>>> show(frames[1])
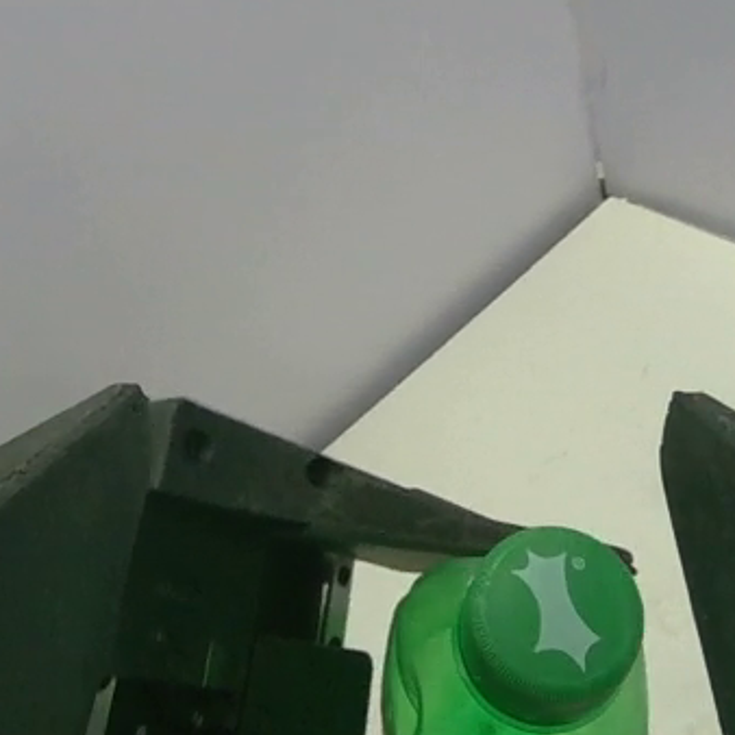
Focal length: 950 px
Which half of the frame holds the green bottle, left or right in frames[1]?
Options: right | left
right

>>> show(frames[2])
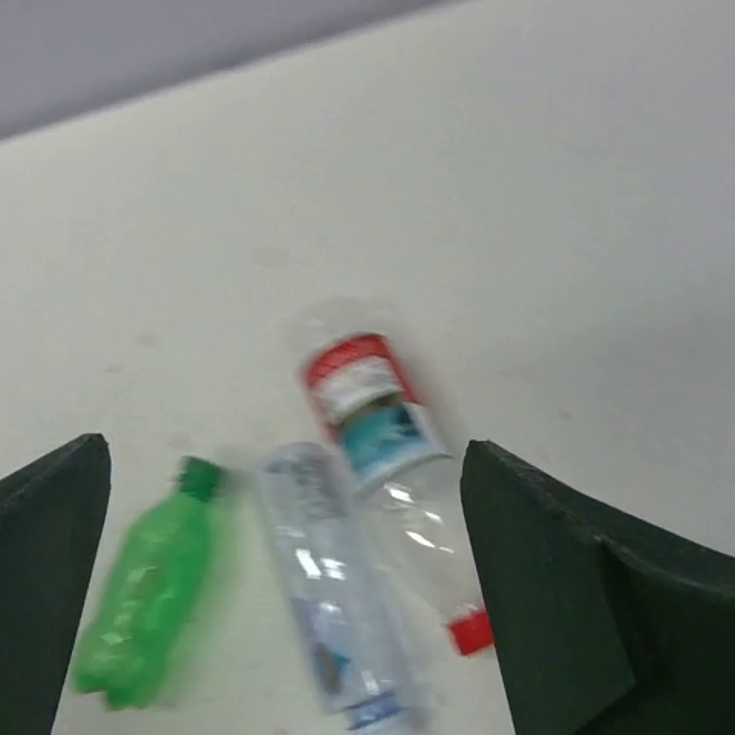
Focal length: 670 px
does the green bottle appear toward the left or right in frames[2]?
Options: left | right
left

